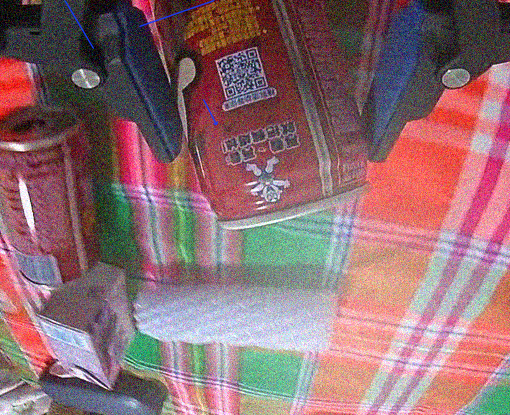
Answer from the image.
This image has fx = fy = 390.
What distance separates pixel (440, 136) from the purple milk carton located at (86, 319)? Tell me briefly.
Just about 19.3cm.
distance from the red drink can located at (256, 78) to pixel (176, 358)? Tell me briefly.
Approximately 24.1cm.
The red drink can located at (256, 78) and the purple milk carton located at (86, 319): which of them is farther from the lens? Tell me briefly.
I'd go with the purple milk carton.
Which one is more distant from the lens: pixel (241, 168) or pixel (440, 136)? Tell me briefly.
Pixel (440, 136) is more distant.
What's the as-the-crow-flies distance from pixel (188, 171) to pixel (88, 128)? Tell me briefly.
I'd say 5.6cm.
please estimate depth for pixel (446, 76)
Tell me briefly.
Approximately 7.4cm.
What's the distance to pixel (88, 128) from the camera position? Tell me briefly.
Close to 17.9cm.
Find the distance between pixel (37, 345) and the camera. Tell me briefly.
32.9cm or so.
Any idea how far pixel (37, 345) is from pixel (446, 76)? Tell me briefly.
Estimated: 39.9cm.
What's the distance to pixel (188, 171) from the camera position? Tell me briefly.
Roughly 18.1cm.
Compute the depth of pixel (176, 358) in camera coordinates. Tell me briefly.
27.2cm.
